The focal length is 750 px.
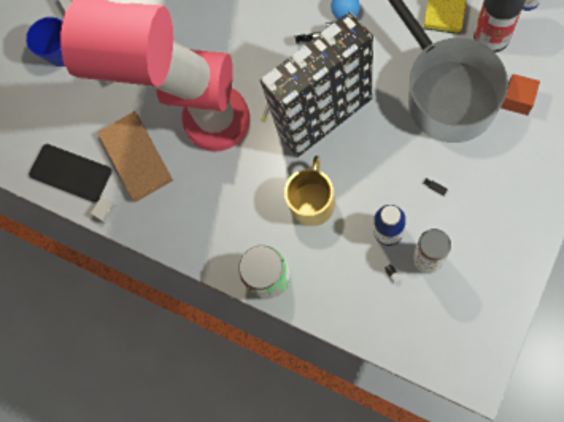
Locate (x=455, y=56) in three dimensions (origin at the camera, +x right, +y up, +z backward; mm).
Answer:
(324, 289, -1384)

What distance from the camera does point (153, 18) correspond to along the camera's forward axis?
0.853 m

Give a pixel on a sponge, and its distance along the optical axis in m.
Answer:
(447, 3), 1.414 m

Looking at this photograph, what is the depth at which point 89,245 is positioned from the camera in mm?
2099

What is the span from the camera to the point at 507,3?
49.00 inches

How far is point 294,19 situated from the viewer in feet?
4.821

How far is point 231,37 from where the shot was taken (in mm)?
1475

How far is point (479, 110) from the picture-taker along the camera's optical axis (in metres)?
1.379

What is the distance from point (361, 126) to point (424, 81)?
14.8 centimetres

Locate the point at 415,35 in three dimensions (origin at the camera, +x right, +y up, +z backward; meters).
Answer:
(0.240, 0.316, -1.330)

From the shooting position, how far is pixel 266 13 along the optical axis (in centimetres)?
148.0

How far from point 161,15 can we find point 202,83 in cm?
28.6

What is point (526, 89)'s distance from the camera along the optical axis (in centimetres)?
133.0

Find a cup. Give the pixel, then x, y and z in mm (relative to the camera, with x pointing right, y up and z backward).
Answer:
[46,40], at (-473, 343, -1491)

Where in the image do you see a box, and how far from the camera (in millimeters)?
[135, 156], 1413 millimeters

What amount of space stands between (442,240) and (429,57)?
37.0cm

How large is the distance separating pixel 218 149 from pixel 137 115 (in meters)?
0.181
